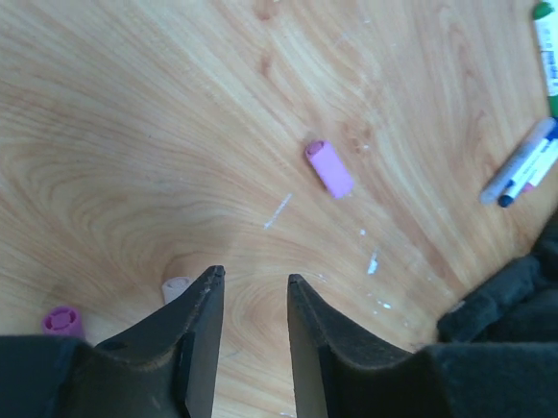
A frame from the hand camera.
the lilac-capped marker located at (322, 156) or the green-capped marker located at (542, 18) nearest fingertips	lilac-capped marker
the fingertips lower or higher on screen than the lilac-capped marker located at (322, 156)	lower
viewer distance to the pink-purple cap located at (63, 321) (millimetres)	129
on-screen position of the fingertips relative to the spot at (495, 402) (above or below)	above
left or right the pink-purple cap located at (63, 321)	left
